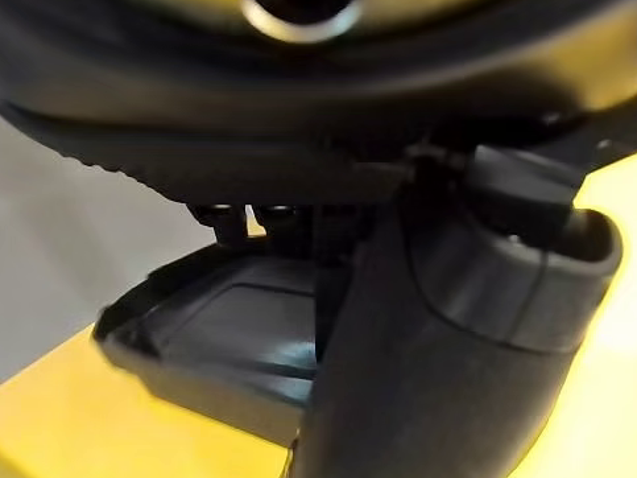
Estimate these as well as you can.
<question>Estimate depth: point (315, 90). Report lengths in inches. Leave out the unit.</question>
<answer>2.1</answer>
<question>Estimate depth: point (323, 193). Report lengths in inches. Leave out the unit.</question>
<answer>2.8</answer>
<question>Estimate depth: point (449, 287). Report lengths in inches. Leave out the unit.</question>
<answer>2.3</answer>
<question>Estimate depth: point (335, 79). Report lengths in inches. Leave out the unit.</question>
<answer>2.1</answer>
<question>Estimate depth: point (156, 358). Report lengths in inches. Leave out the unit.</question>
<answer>4.0</answer>
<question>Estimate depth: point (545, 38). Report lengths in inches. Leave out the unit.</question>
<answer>1.8</answer>
